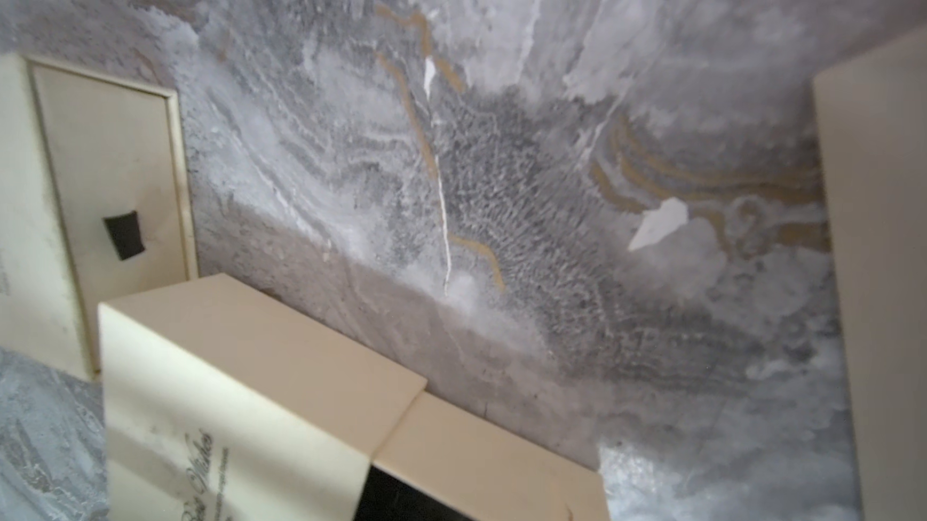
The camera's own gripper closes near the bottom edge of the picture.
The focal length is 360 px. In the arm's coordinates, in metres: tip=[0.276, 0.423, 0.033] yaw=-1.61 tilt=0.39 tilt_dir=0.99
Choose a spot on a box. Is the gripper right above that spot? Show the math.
Box: at (72, 137)
Spot straight below the gripper: (477, 473)
Gap right in the image ≈ -0.102 m
Gap up in the image ≈ 0.090 m
Image right, in the arm's axes = (cos(yaw), sin(yaw)) = (cos(-1.61), sin(-1.61)) = (-0.039, -0.999)
Image up, in the arm's axes = (-sin(yaw), cos(yaw)) = (0.999, -0.039)
Move = gap right · image right + gap up · image up = -0.102 · (-0.039, -0.999) + 0.090 · (0.999, -0.039) = (0.094, 0.098) m
New position = tip + move = (0.276, 0.423) + (0.094, 0.098) = (0.370, 0.521) m
Distance to move = √(0.094² + 0.098²) = 0.136 m
Lined up (within 0.02 m)? 0.136 ≥ 0.02, so no
